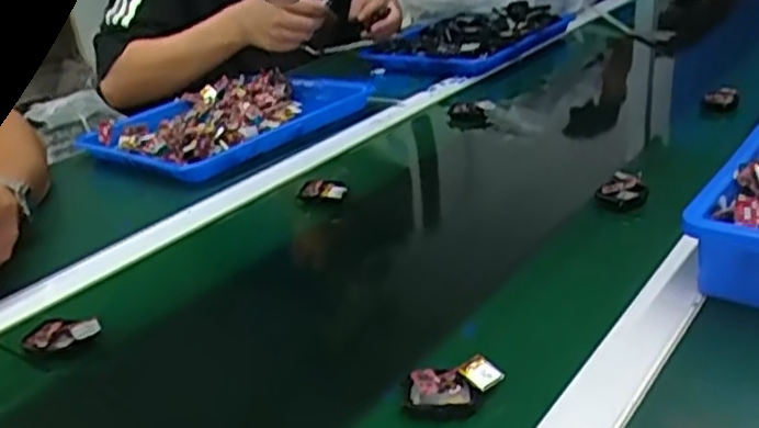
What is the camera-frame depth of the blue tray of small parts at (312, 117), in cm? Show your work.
Opposite edges: (75, 143), (373, 90)
Actual size parallel to the image plane ≈ 40.5 cm
Size in the image = sqrt((373 - 75)^2 + (143 - 90)^2) = 303 px
Focal length ≈ 760 px
Distance from the camera = focal length * actual size / size in the image = 760 * 40.5 / 303 = 101.6 cm
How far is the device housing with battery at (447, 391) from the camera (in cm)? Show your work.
Opposite edges: (404, 402), (505, 377)
Actual size parallel to the image plane ≈ 6.3 cm
Size in the image = sqrt((505 - 404)^2 + (402 - 377)^2) = 104 px
Distance from the camera = focal length * actual size / size in the image = 760 * 6.3 / 104 = 46.0 cm
